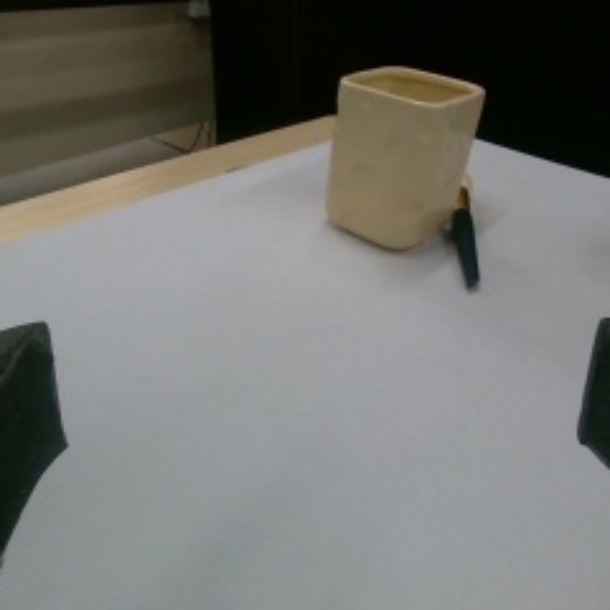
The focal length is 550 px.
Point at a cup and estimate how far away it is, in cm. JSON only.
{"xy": [407, 118], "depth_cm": 34.7}
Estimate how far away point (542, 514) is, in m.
0.231
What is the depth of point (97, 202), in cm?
48.4
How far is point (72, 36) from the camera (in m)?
1.443
